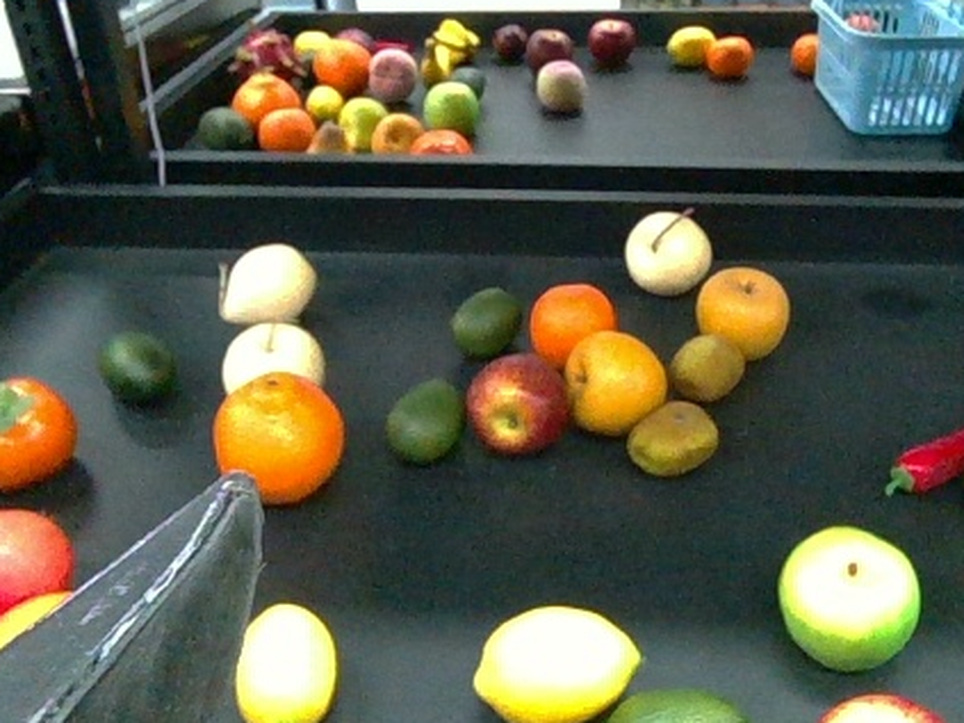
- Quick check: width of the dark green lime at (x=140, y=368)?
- 6 cm
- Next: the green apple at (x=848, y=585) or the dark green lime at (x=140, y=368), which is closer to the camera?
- the green apple
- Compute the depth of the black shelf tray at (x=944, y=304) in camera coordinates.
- 92 cm
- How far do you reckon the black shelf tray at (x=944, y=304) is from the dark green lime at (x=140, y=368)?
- 77 cm
